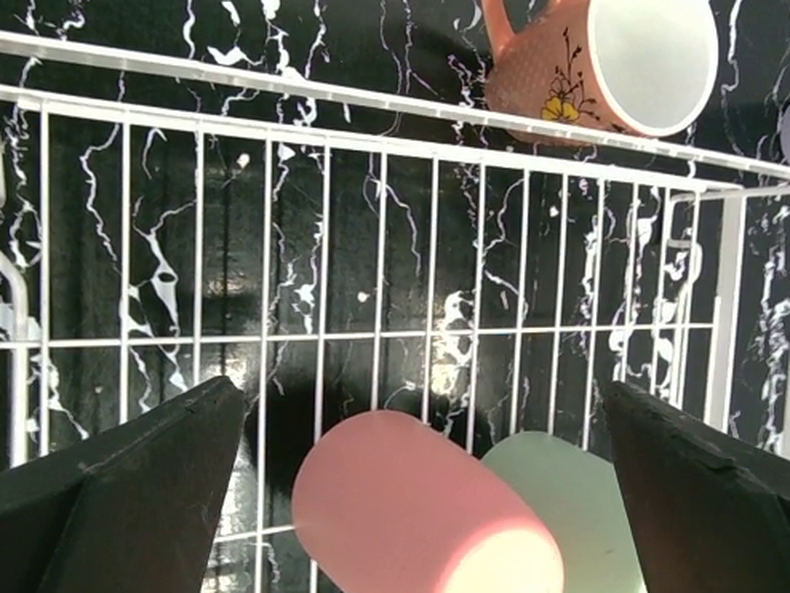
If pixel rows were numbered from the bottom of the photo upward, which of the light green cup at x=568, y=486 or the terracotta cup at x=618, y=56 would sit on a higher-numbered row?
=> the terracotta cup
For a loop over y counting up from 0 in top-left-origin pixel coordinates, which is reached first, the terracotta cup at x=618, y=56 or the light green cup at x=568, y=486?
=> the terracotta cup
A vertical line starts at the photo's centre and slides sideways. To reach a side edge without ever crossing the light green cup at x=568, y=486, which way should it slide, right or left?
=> left
